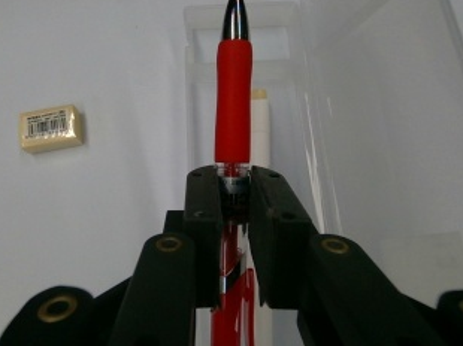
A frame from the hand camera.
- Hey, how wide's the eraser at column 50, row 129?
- 2.4 cm.
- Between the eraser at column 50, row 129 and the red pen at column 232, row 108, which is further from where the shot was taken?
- The eraser.
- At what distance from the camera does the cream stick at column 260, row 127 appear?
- 19.7 cm.
